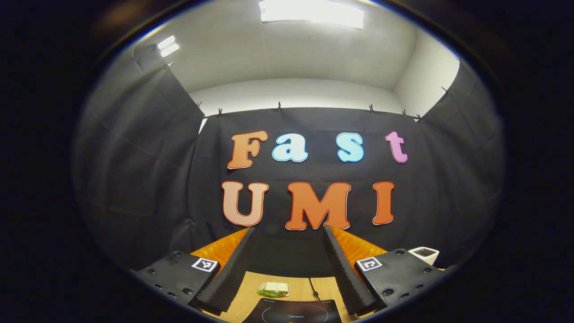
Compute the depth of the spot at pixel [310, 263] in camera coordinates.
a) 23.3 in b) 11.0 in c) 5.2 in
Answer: a) 23.3 in
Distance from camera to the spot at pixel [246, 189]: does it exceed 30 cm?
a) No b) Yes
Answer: b) Yes
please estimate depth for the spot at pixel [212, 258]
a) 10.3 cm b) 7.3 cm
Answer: b) 7.3 cm
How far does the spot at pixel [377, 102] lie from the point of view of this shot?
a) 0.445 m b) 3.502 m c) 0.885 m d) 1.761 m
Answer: d) 1.761 m
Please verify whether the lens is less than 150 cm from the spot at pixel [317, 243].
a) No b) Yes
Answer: b) Yes
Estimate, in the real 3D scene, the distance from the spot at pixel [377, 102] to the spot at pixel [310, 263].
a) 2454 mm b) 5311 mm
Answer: a) 2454 mm
